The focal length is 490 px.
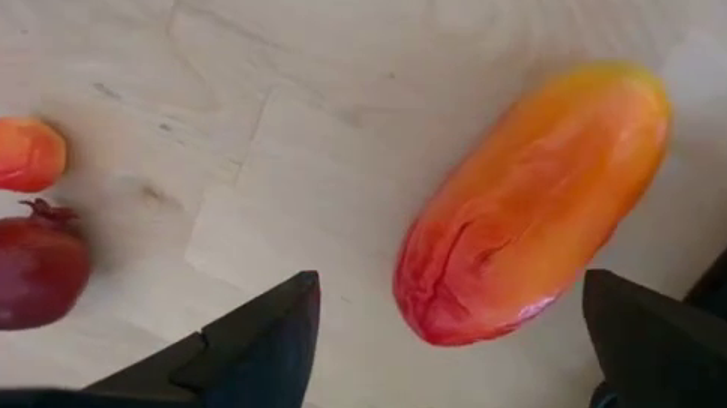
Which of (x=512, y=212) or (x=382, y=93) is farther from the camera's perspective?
(x=382, y=93)

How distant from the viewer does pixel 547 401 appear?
0.750 feet

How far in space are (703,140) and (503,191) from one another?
92mm

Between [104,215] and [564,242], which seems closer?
[564,242]

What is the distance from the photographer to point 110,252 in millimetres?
237

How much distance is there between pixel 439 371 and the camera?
9.13 inches

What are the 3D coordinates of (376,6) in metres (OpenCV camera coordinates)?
(0.005, -0.073, 0.178)

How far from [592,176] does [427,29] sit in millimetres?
81

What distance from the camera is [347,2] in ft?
0.589

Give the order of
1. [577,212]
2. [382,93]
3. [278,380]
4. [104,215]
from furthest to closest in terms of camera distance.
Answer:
[104,215], [382,93], [577,212], [278,380]

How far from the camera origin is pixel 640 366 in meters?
0.080

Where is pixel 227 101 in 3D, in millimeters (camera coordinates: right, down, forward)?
(-54, -41, 201)

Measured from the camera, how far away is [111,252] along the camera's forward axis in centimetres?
23.6

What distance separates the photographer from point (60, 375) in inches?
10.64

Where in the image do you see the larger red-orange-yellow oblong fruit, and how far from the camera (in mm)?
(530, 204), 146 mm

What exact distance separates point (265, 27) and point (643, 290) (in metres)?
0.158

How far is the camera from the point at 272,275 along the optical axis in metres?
0.227

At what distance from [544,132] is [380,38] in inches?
2.88
